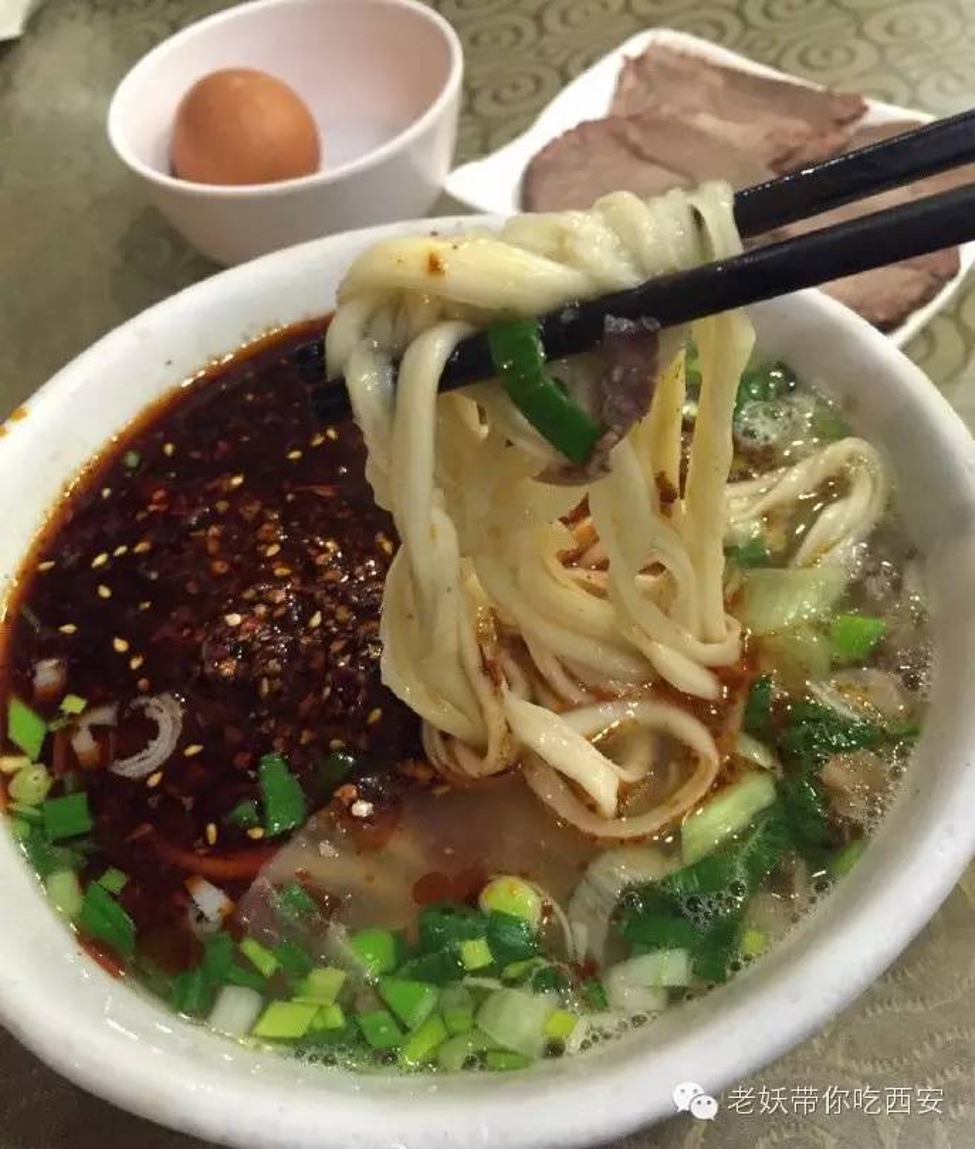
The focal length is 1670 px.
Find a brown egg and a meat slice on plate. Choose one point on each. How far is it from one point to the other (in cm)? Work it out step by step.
Brown egg: pixel (243, 131), depth: about 54.8 cm
Meat slice on plate: pixel (738, 107), depth: about 61.0 cm
Offset across the image: about 17.3 cm
Depth offset = 61.0 - 54.8 = 6.2 cm
Distance = sqrt(offset across the image^2 + depth offset^2) = sqrt(17.3^2 + 6.2^2) = 18.4 cm
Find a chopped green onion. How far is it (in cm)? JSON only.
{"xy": [540, 390], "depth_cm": 34.5}
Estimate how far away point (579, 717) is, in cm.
41.8
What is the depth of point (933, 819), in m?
0.368
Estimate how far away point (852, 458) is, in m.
0.442
